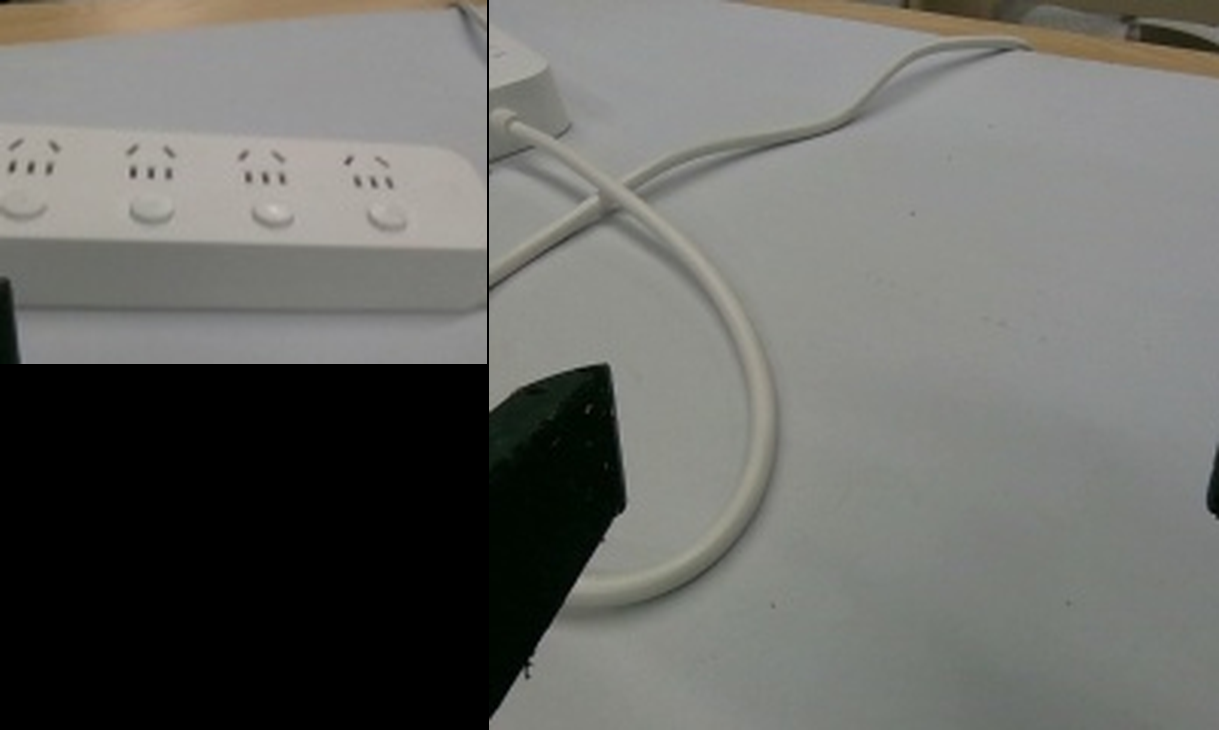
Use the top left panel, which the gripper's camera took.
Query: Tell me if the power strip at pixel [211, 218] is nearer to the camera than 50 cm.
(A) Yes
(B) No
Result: (A) Yes
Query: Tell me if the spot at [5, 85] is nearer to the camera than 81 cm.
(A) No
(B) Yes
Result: (B) Yes
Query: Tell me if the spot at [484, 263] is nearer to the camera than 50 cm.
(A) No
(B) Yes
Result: (B) Yes
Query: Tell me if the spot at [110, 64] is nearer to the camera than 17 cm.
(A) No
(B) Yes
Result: (A) No
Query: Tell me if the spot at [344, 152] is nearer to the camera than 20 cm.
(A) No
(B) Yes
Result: (A) No
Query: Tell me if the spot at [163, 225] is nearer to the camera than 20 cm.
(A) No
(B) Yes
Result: (A) No
